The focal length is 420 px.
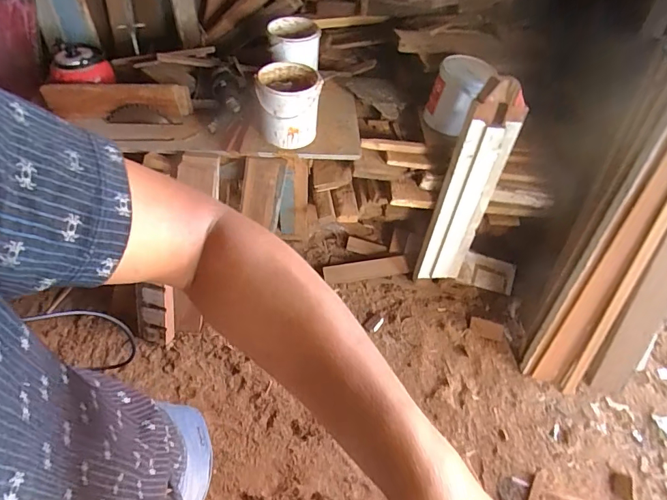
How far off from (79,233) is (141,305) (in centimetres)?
123.6

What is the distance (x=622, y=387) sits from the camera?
155.8 cm

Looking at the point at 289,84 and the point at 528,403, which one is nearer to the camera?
the point at 289,84

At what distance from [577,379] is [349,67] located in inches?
54.59

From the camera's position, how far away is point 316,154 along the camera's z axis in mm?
1292

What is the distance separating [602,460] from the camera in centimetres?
144.3

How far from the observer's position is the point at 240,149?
1.312 meters

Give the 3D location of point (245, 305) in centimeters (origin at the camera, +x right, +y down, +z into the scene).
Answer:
(-6.1, 3.7, 29.0)

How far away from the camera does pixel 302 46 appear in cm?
131.8

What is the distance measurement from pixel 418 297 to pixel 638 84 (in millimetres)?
941

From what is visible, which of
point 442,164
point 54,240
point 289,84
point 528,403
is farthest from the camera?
point 528,403

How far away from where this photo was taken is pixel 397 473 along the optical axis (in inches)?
9.26

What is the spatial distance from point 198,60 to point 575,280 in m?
1.432

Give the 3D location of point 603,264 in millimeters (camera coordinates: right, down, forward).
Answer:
(788, 36, 1314)

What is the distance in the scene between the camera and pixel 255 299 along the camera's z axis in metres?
0.286

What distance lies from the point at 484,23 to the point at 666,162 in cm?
71.0

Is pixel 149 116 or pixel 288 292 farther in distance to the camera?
pixel 149 116

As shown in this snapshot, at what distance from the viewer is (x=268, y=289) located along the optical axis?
28.3 cm

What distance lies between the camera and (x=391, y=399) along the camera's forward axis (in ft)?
0.827

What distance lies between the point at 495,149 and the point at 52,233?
1.234 m

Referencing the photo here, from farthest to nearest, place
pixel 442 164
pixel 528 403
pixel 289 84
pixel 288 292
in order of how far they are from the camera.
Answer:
pixel 528 403 → pixel 442 164 → pixel 289 84 → pixel 288 292

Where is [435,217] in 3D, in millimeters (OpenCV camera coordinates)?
(343, -116, 1478)

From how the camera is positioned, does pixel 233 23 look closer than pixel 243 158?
No
